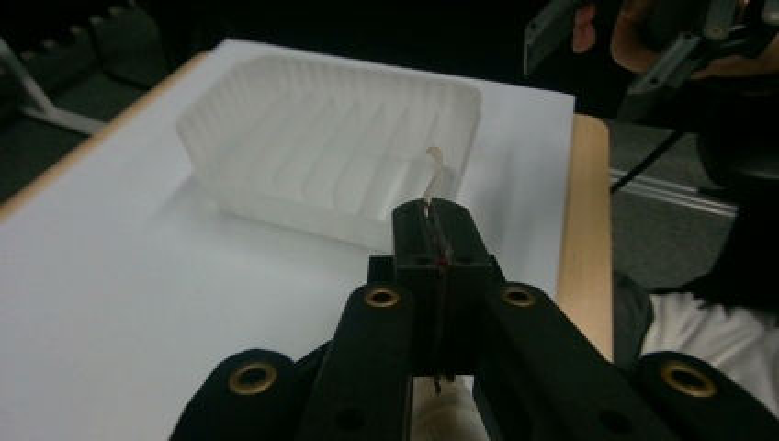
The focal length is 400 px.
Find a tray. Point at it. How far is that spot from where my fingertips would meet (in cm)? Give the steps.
Where the fingertips would meet: pixel (425, 243), depth ≈ 11.2 cm
Tray: pixel (322, 146), depth ≈ 34.0 cm
Forward = object depth - fingertip depth = 34.0 - 11.2 = 22.8 cm
Right of the fingertips ≈ -6.6 cm
Down from the fingertips ≈ -7.0 cm
Total distance = √(forward² + right² + down²) = √(22.8² + (-6.6)² + (-7.0)²) = 24.7 cm
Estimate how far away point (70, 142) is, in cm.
138.3
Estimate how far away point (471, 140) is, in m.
0.304
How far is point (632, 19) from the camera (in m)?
0.258
